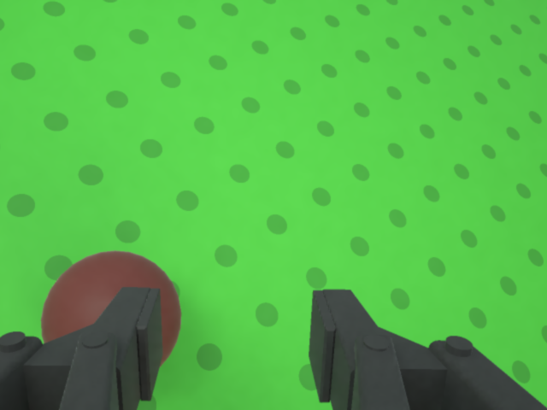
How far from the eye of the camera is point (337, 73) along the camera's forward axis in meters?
0.26

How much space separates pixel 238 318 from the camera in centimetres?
18.2

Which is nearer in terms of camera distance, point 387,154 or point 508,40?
point 387,154

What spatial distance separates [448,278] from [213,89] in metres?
0.14

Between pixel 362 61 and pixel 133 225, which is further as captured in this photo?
pixel 362 61

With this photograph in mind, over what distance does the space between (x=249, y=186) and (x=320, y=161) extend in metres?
0.04

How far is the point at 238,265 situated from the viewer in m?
0.19

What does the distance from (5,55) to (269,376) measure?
0.573ft

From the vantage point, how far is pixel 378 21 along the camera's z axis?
0.30 metres

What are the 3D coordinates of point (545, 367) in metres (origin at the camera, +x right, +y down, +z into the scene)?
(0.125, 0.075, 0.225)

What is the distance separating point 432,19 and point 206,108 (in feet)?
0.61

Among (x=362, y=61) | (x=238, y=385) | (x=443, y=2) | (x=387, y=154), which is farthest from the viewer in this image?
(x=443, y=2)

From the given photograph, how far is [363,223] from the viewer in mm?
225

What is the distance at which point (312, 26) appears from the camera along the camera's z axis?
0.901ft

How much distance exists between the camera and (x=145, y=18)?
0.23m

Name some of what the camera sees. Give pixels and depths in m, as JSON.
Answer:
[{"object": "ball", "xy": [99, 288], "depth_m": 0.128}]

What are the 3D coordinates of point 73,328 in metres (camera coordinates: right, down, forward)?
(-0.055, 0.034, 0.124)

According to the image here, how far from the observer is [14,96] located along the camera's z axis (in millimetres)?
189
